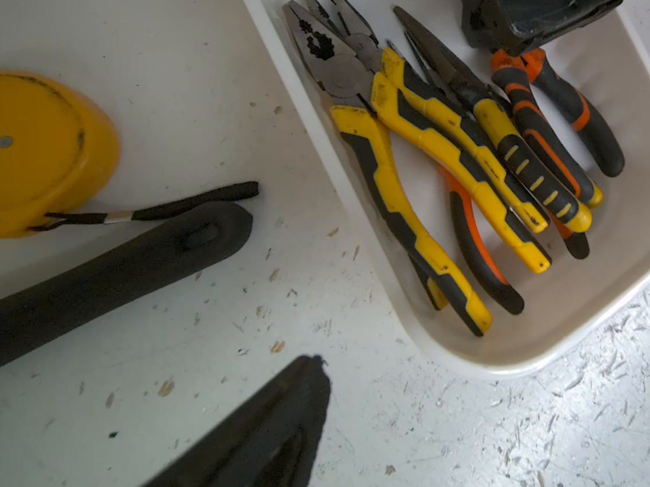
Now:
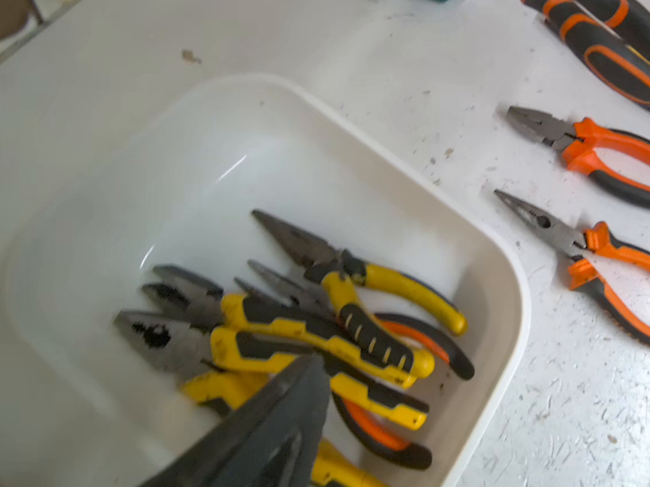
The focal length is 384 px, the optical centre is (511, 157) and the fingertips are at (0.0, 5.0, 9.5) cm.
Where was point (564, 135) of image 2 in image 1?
out of view
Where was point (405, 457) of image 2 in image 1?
[503, 292]
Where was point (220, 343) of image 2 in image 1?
[382, 88]
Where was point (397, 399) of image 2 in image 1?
[527, 236]
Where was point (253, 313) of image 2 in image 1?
[408, 80]
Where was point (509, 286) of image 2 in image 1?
out of view
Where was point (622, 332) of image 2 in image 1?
out of view
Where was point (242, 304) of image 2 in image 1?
[403, 65]
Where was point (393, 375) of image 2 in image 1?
[529, 213]
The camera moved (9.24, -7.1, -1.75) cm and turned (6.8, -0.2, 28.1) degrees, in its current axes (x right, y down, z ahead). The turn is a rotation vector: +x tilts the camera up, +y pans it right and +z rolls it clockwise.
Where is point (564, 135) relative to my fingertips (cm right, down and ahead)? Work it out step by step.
Same point in image 1: out of view, so can't triangulate
Estimated depth ≈ 30.8 cm
Right of the camera ≈ 4.2 cm
Down from the camera ≈ -1.6 cm
Offset = (right, down, depth) − fingertips = (4.2, -1.6, 30.8) − (0.0, 5.0, 9.5) = (4.2, -6.6, 21.3) cm
Would closing now pinch that exact spot? no
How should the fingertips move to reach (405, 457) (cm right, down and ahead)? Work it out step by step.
Same point in image 1: (503, 292)
Lens distortion: small
Without the rotation = (503, 292) rotated by (-6.8, 0.2, -28.1) degrees = (583, 331)
Shift in x = 583 − 405 = 178 px
Pixels from centre = 583 − 511 = 72 px
Depth = (focal length × move right − pixels from centre × move ahead) ÷ shift = (384 × 9.24 − 72 × (-1.75)) ÷ 178 = (3548.16 − (-126)) ÷ 178 = 3674.16 ÷ 178 = 20.6 cm
Right of the camera ≈ -5.7 cm
Down from the camera ≈ 15.1 cm
Offset = (right, down, depth) − fingertips = (-5.7, 15.1, 20.6) − (0.0, 5.0, 9.5) = (-5.7, 10.1, 11.1) cm
Would closing now pinch that exact spot? no
